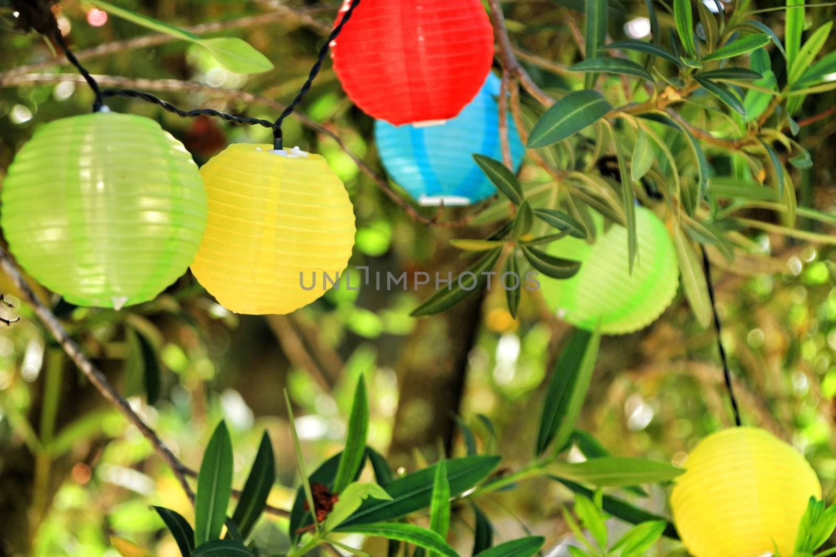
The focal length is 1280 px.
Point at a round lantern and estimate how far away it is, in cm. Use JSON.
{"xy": [271, 229], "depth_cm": 57.2}
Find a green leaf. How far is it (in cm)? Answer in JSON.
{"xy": [421, 488], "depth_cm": 67.2}
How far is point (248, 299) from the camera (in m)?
0.58
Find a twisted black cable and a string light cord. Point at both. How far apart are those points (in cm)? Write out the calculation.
Twisted black cable: at (189, 113), depth ≈ 57.4 cm
String light cord: at (719, 338), depth ≈ 71.9 cm
Gap in the image plane ≈ 29.3 cm
Depth gap = 71.9 - 57.4 = 14.5 cm
Straight-line distance = √(gap in the image plane² + depth gap²) = √(29.3² + 14.5²) = 32.7 cm
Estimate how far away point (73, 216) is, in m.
0.53
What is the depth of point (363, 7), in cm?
62.1
